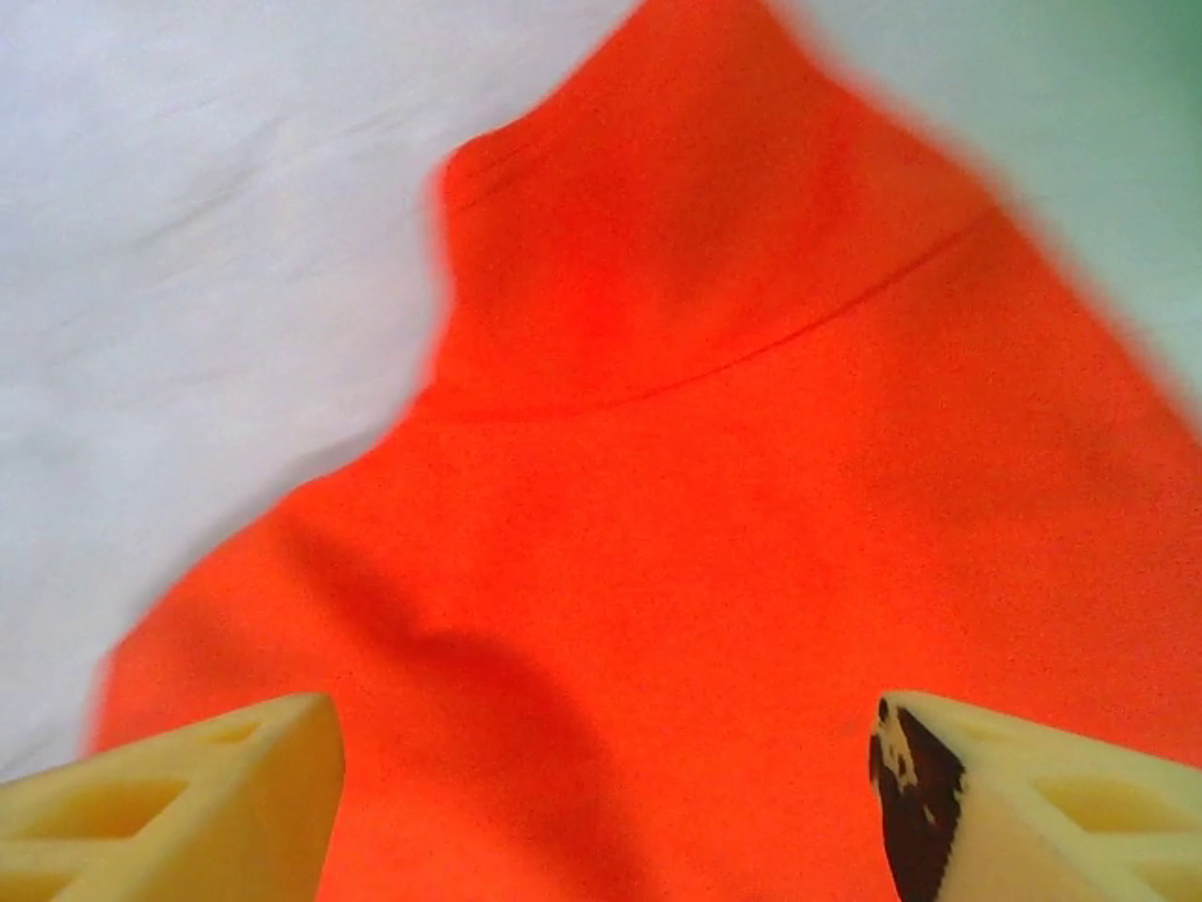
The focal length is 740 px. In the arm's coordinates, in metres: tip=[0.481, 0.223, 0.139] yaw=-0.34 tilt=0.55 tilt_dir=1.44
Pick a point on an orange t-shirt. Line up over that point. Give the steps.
Orange t-shirt: at (714, 470)
Spot straight below the gripper: (656, 610)
Gap right in the image ≈ 0.017 m
Gap up in the image ≈ 0.039 m
Image right, in the arm's axes = (cos(yaw), sin(yaw)) = (cos(-0.34), sin(-0.34)) = (0.943, -0.333)
Image up, in the arm's axes = (-sin(yaw), cos(yaw)) = (0.333, 0.943)
Move = gap right * image right + gap up * image up = 0.017 * (0.943, -0.333) + 0.039 * (0.333, 0.943) = (0.029, 0.031) m
New position = tip + move = (0.481, 0.223) + (0.029, 0.031) = (0.510, 0.254) m
Length of the move = sqrt(0.029^2 + 0.031^2) = 0.042 m
Lined up to begin with (within 0.02 m)? 0.042 >= 0.02, so no
